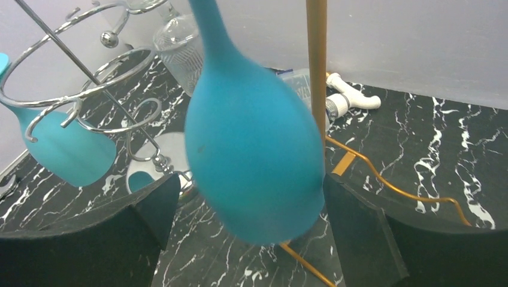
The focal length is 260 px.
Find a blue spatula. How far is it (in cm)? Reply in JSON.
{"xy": [251, 143], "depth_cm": 9.6}
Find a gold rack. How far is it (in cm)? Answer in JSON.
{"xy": [316, 60], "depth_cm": 15.0}
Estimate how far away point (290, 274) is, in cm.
31.5
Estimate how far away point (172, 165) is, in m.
0.429
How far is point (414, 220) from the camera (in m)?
0.069
